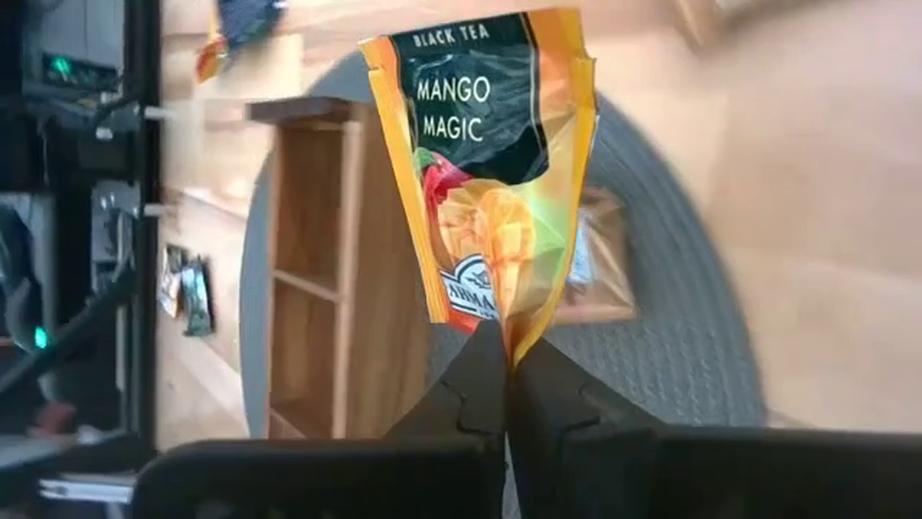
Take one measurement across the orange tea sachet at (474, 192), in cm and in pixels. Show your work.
Real span ~ 4.2 cm
Edges: (406, 210), (586, 163)
Apparent span = sqrt((586 - 406)**2 + (210 - 163)**2) = 186 px
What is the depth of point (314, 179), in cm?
24.9
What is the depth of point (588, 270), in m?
0.164
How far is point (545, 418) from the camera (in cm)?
6.9
